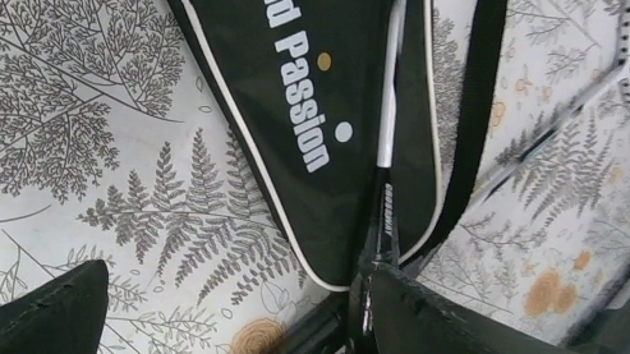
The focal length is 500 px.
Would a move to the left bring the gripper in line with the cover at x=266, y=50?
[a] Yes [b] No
[b]
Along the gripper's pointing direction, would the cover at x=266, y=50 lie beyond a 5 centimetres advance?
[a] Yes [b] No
[a]
